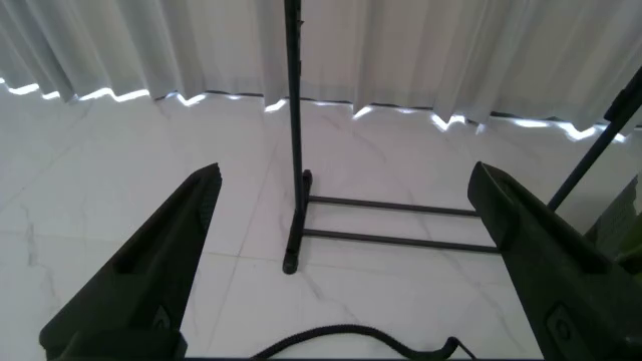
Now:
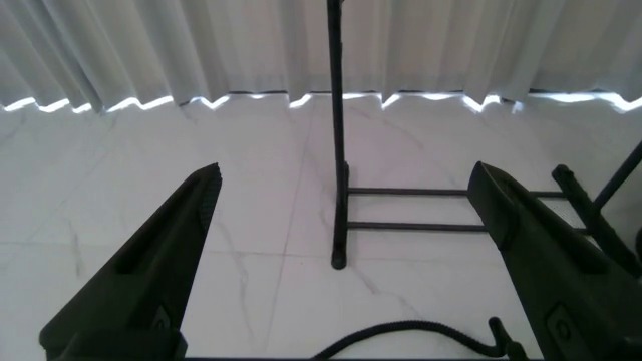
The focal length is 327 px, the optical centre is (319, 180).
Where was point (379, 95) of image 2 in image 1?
[351, 106]
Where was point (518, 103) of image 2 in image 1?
[481, 125]
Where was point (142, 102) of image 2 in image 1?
[117, 94]
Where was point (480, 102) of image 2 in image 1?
[446, 121]
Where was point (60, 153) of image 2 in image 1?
[26, 139]
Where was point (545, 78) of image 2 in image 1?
[505, 103]
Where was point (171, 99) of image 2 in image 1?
[146, 93]
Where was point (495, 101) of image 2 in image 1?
[460, 121]
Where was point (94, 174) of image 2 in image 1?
[59, 164]
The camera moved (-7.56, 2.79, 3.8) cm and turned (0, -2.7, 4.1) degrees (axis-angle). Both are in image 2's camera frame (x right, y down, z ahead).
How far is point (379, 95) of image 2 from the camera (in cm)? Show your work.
Same point in image 1: (351, 106)
Lens distortion: small
Without the rotation = (351, 106) rotated by (0, 2.7, -4.1) degrees = (361, 103)
Shift in x = 361 - 379 = -18 px
Pixels from centre = 361 - 319 = 42 px
Depth = (focal length * move right - pixels from centre * move ahead) / shift = (327 * (-7.56) - 42 * 3.8) / (-18) = (-2472.12 - 159.6) / (-18) = -2631.72 / (-18) = 146.2 cm
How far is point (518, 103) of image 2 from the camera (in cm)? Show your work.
Same point in image 1: (481, 125)
Lens distortion: small
Without the rotation = (481, 125) rotated by (0, 2.7, -4.1) degrees = (496, 111)
Shift in x = 496 - 518 = -22 px
Pixels from centre = 496 - 319 = 177 px
Depth = (focal length * move right - pixels from centre * move ahead) / shift = (327 * (-7.56) - 177 * 3.8) / (-22) = (-2472.12 - 672.6) / (-22) = -3144.72 / (-22) = 142.9 cm
